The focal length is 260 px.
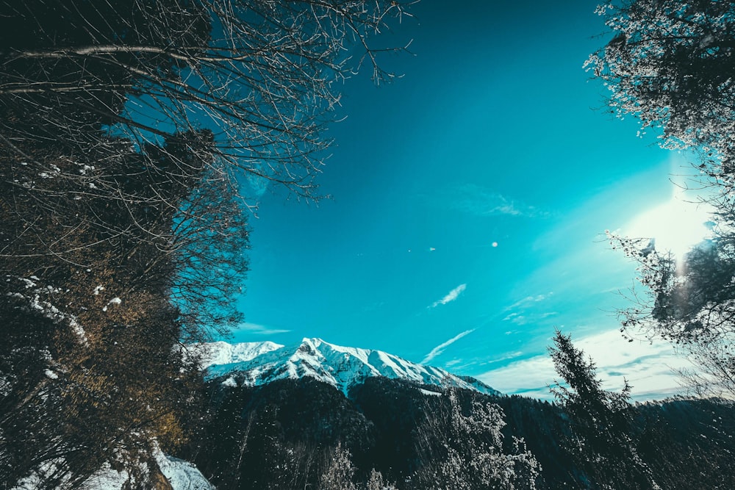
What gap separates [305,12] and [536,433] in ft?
323

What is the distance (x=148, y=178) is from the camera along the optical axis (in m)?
2.46

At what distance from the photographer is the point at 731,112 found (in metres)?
4.88

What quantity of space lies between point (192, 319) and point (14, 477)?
4.94m

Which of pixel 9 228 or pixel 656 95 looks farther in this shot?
pixel 656 95

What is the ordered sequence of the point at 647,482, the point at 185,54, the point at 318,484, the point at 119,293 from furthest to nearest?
the point at 318,484, the point at 647,482, the point at 119,293, the point at 185,54

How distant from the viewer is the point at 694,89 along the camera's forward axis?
4.70m

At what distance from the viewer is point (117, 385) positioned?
19.7ft

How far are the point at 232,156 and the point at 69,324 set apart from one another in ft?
19.3

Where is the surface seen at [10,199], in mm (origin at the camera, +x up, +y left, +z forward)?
(732, 5733, 4238)

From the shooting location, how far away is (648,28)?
203 inches

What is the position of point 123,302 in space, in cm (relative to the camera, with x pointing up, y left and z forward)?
(-139, 592, 639)

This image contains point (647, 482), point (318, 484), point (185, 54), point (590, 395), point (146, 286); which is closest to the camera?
point (185, 54)

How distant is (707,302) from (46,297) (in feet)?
41.9

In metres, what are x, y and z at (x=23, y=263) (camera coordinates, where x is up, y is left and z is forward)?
(-0.33, 6.25, 4.80)

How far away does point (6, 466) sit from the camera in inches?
165

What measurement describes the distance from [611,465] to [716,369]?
6.02m

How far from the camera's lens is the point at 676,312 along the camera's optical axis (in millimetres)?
5594

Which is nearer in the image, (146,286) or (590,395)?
(146,286)

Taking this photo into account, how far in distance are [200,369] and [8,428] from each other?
5006 mm

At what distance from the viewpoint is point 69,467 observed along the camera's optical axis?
510 cm

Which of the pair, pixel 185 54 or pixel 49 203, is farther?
pixel 49 203

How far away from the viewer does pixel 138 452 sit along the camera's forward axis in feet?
20.3
